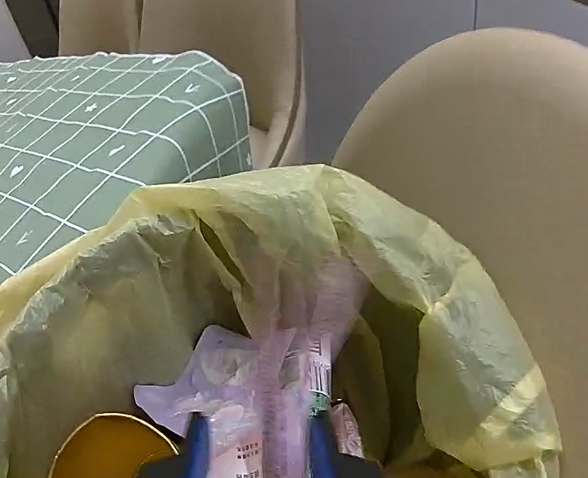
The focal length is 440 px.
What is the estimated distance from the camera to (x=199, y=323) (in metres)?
0.21

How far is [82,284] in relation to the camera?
0.523ft

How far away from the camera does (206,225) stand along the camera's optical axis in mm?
188

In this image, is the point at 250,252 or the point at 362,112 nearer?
the point at 250,252

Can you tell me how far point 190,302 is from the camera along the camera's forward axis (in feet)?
0.67

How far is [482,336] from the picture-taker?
15.4 centimetres

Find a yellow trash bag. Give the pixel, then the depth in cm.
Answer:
(29, 337), 13.8 cm

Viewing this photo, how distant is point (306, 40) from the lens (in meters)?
1.06

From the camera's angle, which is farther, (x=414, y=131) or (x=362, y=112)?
(x=362, y=112)

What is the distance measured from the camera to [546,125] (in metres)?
0.16

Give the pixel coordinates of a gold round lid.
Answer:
(100,458)

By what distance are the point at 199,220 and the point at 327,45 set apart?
98.5 cm

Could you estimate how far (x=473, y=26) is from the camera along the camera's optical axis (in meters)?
0.80

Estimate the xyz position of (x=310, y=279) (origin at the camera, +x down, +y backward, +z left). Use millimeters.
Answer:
(18, -197, -8)

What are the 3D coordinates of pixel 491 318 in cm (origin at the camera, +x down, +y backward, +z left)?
(2.8, -15.7, -7.7)

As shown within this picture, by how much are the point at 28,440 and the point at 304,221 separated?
5.57 inches

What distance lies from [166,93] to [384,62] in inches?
29.72

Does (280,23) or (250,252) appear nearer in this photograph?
(250,252)

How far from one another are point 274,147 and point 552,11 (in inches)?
24.36
